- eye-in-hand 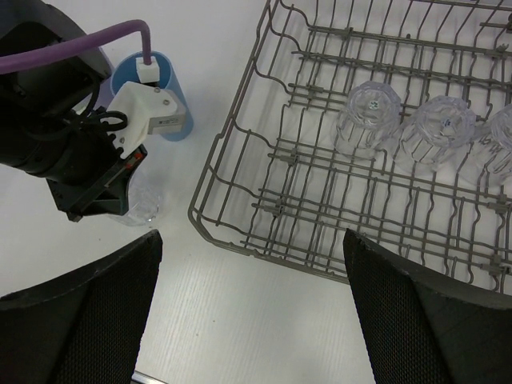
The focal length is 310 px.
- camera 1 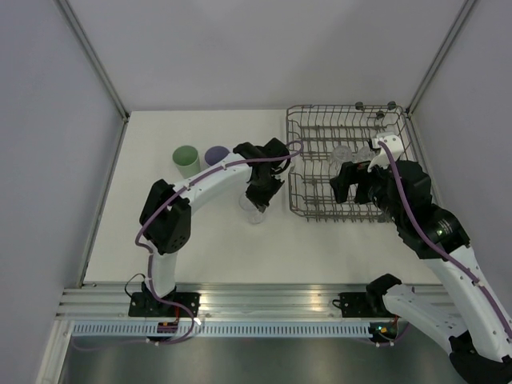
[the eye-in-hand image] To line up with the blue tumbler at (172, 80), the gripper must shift left.
